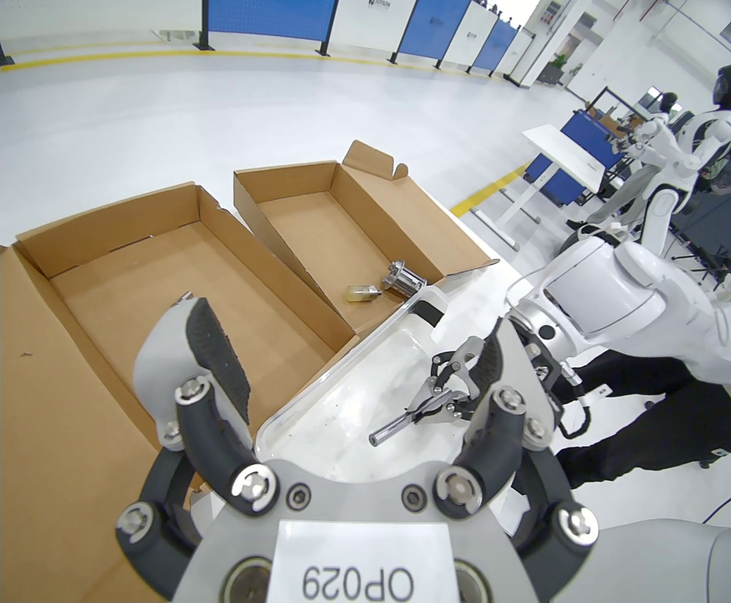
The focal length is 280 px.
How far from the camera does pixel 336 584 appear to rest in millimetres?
47

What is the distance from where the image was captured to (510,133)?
369.2 cm

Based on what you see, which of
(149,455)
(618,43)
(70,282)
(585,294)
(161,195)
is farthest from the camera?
(618,43)

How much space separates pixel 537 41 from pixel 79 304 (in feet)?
25.51

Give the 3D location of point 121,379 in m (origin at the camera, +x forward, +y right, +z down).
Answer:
(0.272, -0.243, 0.074)

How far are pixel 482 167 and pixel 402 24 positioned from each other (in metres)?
2.35

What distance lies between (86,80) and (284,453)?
8.133 feet

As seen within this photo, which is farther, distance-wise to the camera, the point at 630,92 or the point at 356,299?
the point at 630,92

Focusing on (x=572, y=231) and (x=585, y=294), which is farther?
(x=572, y=231)

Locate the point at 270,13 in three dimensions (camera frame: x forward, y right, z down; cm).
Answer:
(233.9, -79.1, -273.4)

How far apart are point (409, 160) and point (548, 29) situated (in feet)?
18.20

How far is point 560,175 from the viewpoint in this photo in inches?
108.82

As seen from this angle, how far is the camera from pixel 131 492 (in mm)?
190

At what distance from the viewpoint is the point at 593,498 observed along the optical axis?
1244 mm

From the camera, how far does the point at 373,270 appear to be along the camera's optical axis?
1.623 feet

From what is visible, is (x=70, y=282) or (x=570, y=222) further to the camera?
(x=570, y=222)

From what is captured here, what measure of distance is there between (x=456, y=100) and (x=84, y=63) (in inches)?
159.03

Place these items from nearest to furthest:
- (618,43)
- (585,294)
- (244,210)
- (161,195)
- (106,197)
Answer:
1. (585,294)
2. (161,195)
3. (244,210)
4. (106,197)
5. (618,43)

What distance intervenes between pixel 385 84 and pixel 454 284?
3565 mm

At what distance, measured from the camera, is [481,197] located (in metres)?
2.37

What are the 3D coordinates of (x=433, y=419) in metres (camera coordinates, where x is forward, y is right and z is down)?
(0.311, 0.089, 0.128)

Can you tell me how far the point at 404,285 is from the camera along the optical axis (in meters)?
0.45

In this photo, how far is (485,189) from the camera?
2478 millimetres
